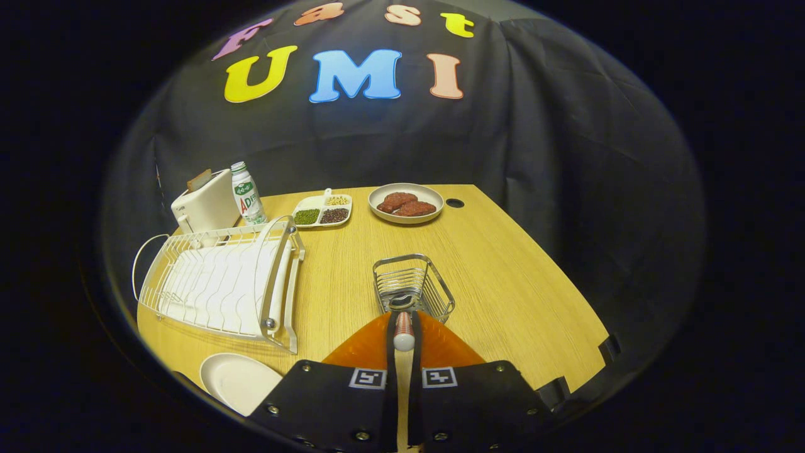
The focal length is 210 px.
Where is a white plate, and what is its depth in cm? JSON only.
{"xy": [426, 194], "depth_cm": 59.5}
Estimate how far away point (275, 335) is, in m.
0.221
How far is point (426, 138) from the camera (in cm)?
77.5
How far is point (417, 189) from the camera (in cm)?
61.0
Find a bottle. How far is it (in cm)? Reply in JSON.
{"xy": [244, 189], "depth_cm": 34.4}
